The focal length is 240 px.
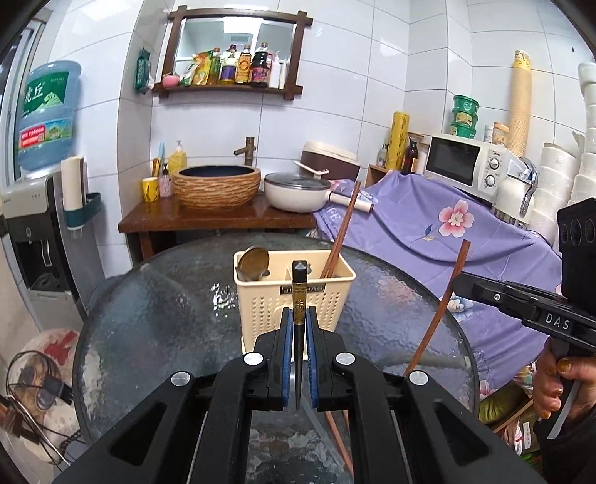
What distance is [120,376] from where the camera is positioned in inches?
9.14

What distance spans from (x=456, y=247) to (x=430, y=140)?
0.647 metres

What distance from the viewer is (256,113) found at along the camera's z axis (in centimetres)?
109.7

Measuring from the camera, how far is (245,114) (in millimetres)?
1083

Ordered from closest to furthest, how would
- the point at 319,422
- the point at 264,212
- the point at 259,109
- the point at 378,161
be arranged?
the point at 319,422 < the point at 264,212 < the point at 259,109 < the point at 378,161

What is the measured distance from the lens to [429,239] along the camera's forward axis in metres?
0.832

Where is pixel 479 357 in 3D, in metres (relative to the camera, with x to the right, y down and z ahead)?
(0.569, 0.353, 0.511)

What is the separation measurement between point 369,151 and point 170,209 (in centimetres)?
116.1

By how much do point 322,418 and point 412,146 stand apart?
1237 mm

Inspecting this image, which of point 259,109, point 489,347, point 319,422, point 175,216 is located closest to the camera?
point 319,422

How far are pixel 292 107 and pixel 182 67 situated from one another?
65.3 cm

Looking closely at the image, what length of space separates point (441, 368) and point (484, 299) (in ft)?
0.935

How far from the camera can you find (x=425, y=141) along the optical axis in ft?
3.493

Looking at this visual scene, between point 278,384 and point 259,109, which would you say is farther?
point 259,109

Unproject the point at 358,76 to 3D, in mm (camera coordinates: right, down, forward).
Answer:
(353, -987, 1118)

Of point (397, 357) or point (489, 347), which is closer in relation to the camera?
point (397, 357)

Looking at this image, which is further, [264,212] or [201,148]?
[201,148]

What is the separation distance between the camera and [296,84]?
1073mm

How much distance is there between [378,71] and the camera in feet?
3.672

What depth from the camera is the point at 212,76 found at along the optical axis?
0.877 m

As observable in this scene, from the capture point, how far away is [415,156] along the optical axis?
1073 millimetres

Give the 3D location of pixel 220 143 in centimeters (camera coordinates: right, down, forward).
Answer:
(-40.1, -51.8, 111.4)

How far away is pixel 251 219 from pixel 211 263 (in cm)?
33.0
